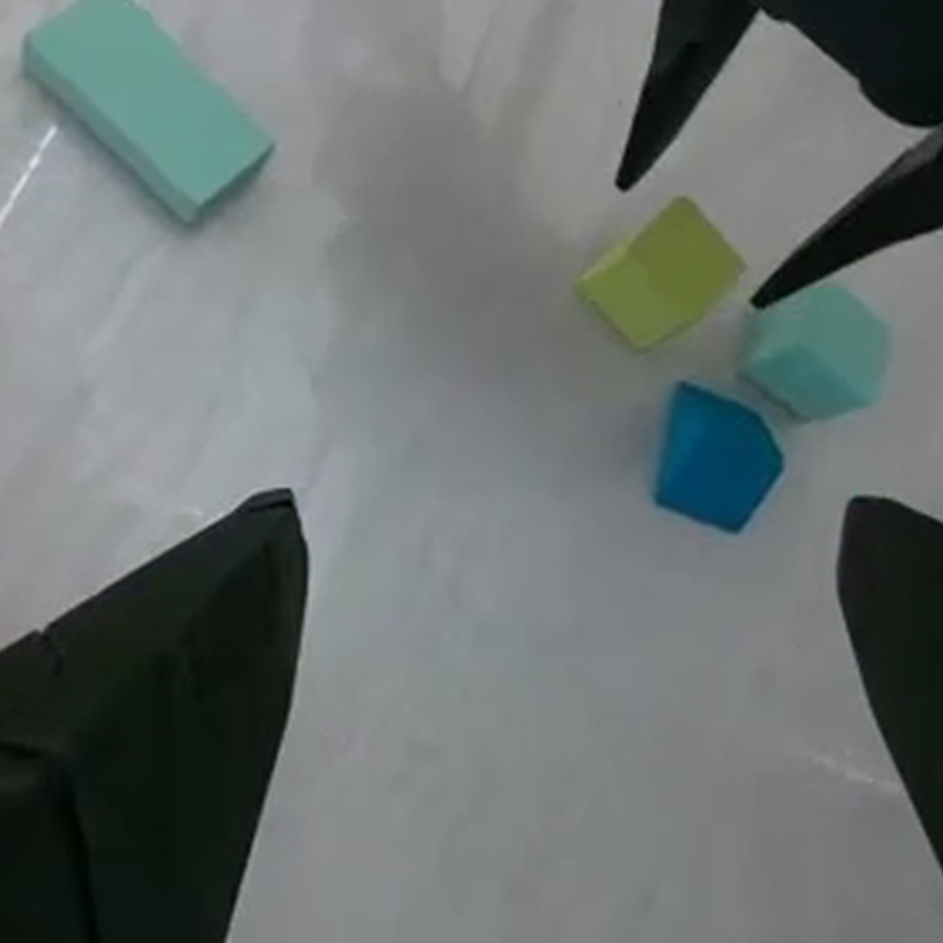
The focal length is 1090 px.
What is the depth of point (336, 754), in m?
0.262
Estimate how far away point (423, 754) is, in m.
0.270
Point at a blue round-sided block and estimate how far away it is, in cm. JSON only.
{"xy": [720, 463], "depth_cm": 31.1}
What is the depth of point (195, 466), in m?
0.266
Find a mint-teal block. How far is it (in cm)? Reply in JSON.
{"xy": [112, 68], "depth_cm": 26.7}
